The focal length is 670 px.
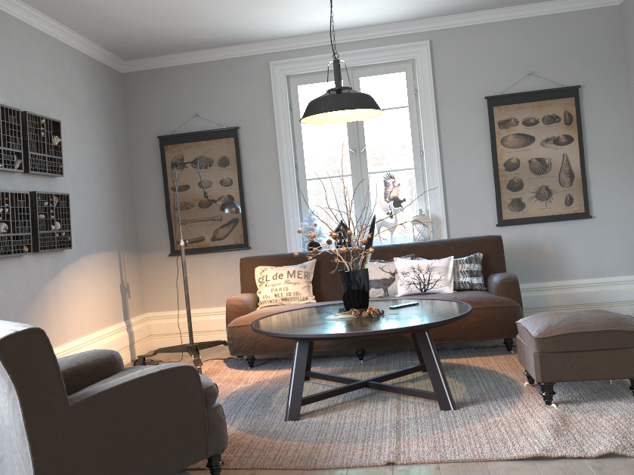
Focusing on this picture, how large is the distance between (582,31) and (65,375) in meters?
5.03

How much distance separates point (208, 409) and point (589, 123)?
14.8ft

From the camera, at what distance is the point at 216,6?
4.97m

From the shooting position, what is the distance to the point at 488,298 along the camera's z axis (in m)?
4.73

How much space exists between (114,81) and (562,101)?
3.98 metres

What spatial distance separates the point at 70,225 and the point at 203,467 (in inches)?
101

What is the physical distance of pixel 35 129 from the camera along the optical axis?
4527mm

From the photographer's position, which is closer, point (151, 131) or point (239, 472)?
point (239, 472)

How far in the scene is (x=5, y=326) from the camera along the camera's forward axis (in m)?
2.32

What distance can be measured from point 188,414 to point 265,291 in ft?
8.95

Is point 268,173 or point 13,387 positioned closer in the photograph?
point 13,387

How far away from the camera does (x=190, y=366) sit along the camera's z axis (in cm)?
264

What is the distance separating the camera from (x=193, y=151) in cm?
619

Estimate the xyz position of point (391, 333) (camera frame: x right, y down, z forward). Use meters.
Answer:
(0.37, 0.48, 3.39)

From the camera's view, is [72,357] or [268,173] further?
[268,173]

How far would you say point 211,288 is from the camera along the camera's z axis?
20.5 feet

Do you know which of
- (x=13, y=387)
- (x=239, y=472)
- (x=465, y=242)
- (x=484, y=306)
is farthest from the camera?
(x=465, y=242)

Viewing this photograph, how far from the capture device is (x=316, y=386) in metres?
4.28

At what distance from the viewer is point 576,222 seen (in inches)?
231

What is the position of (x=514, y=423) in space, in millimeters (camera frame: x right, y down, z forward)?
(941, 885, 3238)

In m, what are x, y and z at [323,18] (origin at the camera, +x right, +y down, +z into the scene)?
(0.05, -1.82, 5.55)

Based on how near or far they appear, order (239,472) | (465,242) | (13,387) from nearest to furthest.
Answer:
(13,387) → (239,472) → (465,242)

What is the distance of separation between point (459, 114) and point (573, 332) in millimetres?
3029
